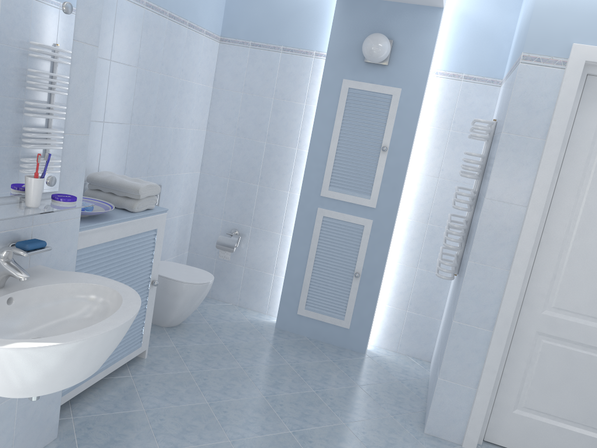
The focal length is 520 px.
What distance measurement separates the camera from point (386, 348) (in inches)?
153

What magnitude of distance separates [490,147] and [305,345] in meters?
1.83

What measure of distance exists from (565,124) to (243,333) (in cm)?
242

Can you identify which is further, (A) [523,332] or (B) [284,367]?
(B) [284,367]

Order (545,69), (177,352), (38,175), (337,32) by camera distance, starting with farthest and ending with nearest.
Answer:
(337,32) > (177,352) > (545,69) > (38,175)

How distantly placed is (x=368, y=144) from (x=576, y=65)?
1.41m

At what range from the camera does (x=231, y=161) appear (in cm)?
404

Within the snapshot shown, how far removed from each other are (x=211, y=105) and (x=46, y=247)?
242cm

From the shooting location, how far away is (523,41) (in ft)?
8.38

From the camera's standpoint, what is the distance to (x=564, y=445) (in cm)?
277

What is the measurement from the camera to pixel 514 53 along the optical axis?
2.97 meters

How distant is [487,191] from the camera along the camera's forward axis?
260 cm

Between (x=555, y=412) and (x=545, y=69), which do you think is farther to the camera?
(x=555, y=412)

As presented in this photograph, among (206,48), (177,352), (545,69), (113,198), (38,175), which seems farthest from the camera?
(206,48)

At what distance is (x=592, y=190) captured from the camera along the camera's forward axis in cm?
257

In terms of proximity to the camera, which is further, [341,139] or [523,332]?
[341,139]

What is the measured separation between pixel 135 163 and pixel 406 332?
2.25 metres

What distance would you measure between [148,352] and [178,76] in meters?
1.82

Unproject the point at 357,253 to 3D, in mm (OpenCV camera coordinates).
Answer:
(414, 208, 3649)

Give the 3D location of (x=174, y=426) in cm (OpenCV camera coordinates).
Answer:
(-60, 98, 251)

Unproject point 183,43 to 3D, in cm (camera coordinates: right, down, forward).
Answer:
(-77, -121, 346)

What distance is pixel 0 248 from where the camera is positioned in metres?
1.73

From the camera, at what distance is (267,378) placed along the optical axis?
123 inches
